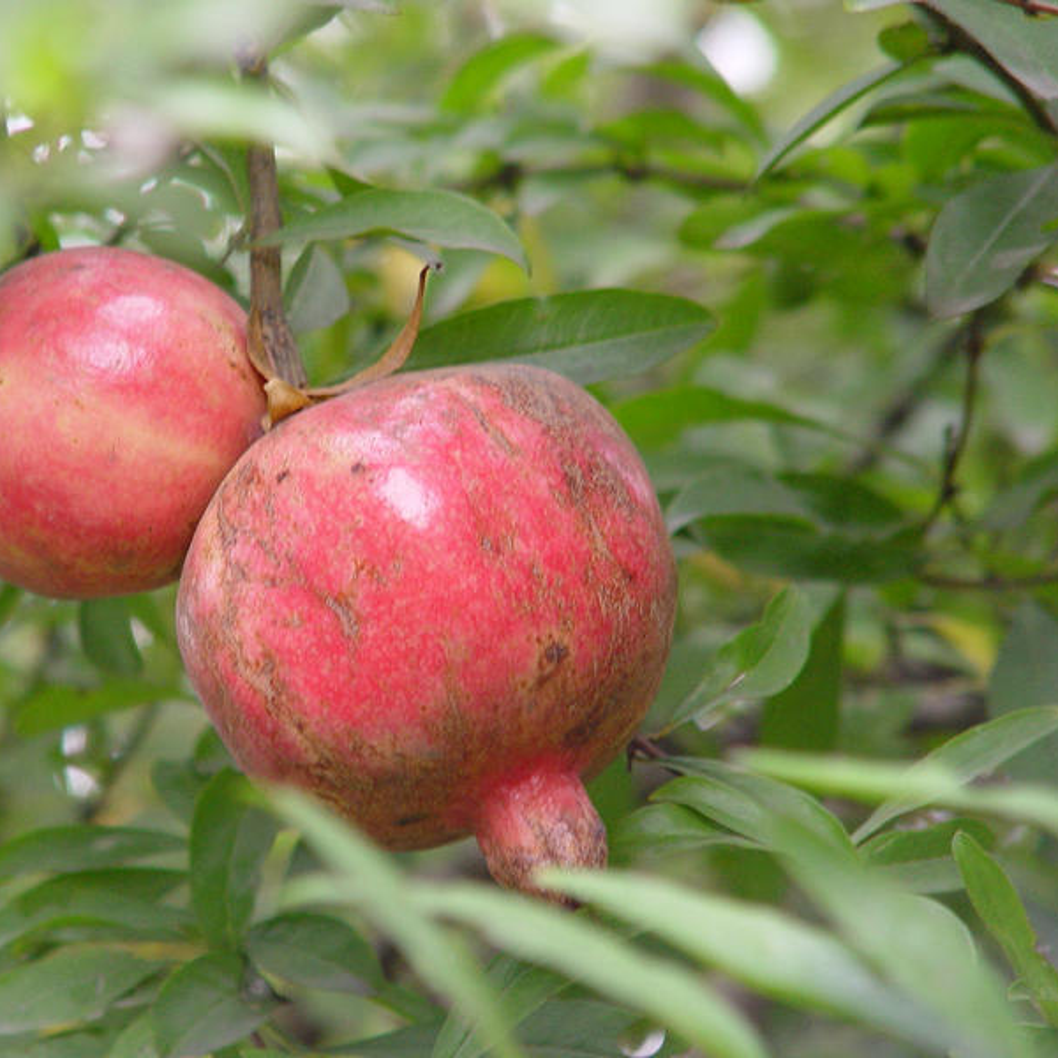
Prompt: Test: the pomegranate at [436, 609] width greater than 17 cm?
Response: No

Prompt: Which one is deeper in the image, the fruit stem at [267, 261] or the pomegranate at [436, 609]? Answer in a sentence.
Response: Measured from the camera, the farther of the pomegranate at [436, 609] and the fruit stem at [267, 261] is the fruit stem.

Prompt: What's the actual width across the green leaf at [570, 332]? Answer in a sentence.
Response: Width-wise, the green leaf at [570, 332] comes in at 2 cm.

